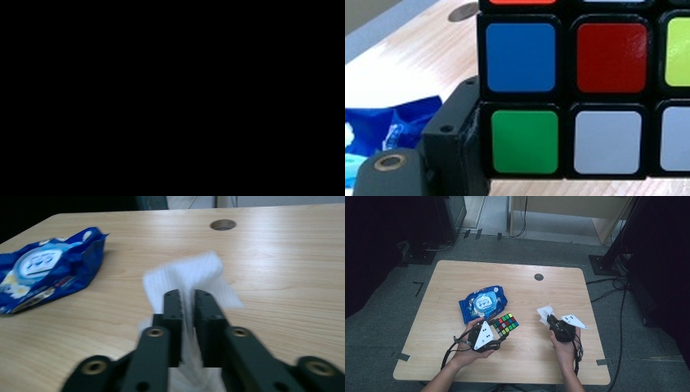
> Give the depth of the surface at x=524, y=191 relative to the camera.
22.2 cm
> What distance separates the cube located at x=609, y=49 from the camera?
7.6 cm
> Is the surface at x=394, y=38 farther from the camera than the surface at x=596, y=129, or is it the other way around?
the surface at x=394, y=38
